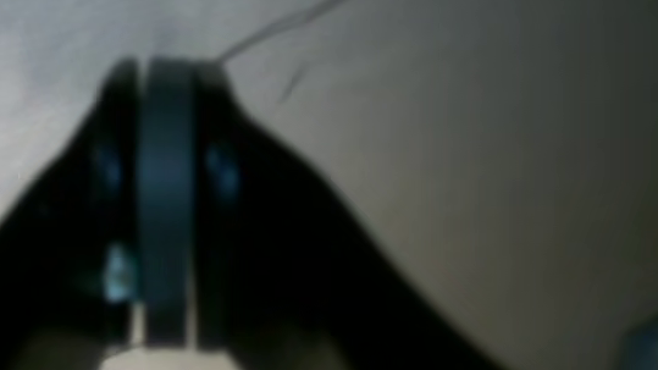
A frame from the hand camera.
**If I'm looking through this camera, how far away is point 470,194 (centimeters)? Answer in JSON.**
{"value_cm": 37.2}

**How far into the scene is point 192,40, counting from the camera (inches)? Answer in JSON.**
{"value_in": 10.3}

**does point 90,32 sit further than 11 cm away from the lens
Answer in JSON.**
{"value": true}

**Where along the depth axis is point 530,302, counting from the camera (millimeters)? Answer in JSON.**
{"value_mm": 435}

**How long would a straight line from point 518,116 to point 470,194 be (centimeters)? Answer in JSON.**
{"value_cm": 4.6}

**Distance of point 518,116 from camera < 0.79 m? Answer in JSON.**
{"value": true}

